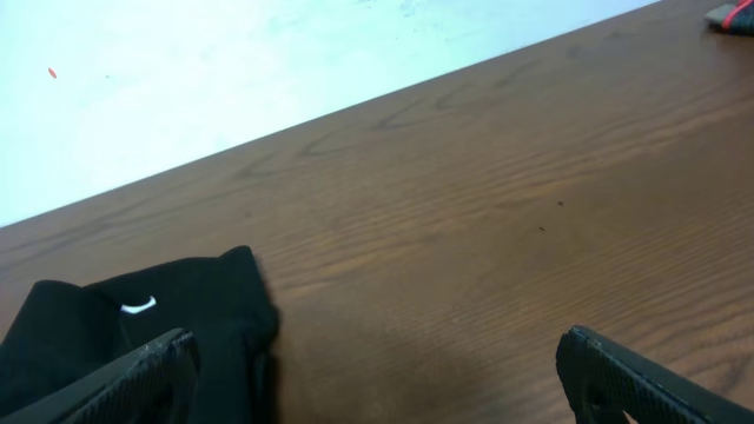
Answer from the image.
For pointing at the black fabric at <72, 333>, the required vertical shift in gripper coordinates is down.
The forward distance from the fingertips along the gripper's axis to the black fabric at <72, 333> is 12.6 centimeters.
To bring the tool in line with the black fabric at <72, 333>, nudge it left.
